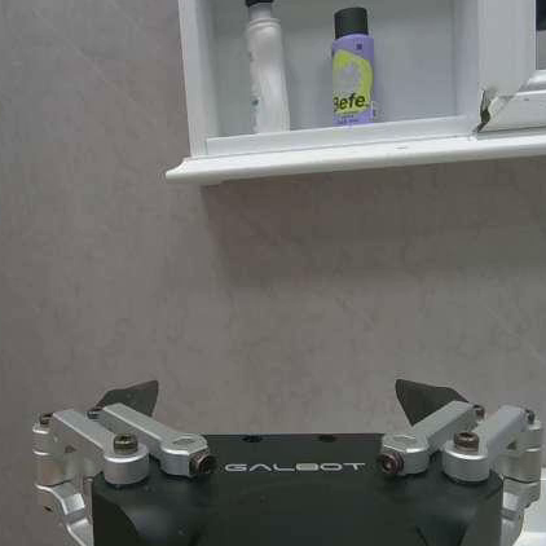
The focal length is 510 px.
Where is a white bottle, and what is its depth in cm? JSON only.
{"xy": [271, 108], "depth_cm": 53.3}
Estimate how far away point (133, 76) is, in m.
0.62
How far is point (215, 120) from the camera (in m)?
0.56
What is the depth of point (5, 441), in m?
0.71
